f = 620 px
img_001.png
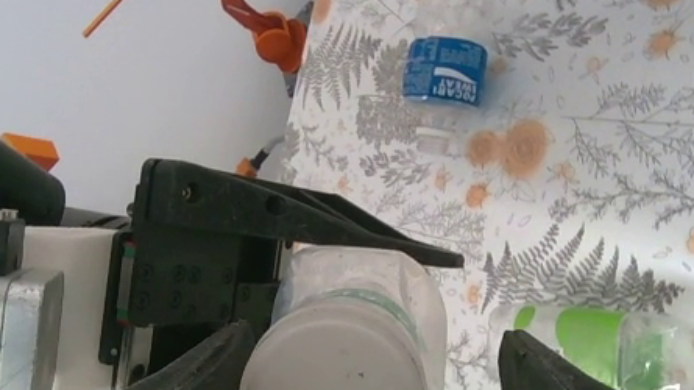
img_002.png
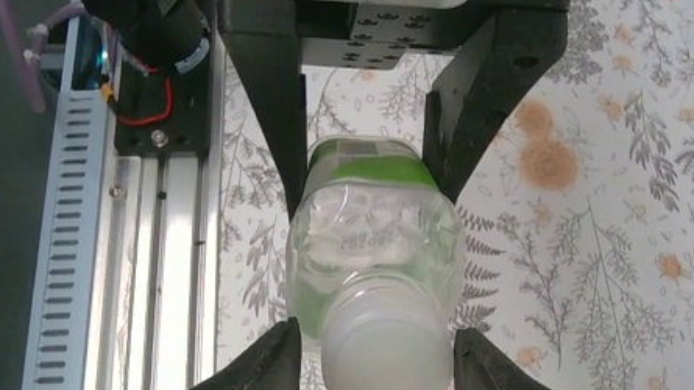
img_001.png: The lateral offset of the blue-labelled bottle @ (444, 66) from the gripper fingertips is 0.046 meters right.
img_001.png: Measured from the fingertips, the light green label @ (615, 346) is 0.235 meters away.
